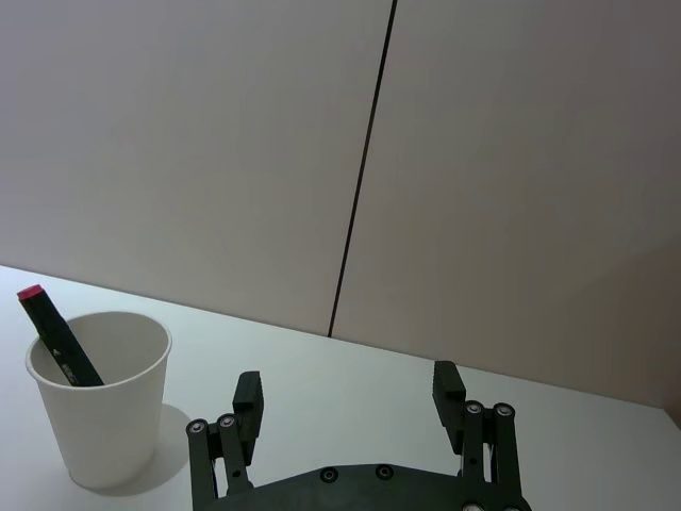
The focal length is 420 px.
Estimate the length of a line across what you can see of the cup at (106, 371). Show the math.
True size ~ 13.0 cm
Edges: (84, 315), (144, 467)
Apparent size = sqrt((144 - 84)**2 + (467 - 315)**2) = 163 px
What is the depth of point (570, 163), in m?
0.40
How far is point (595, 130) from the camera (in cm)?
38.5
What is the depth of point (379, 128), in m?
0.42
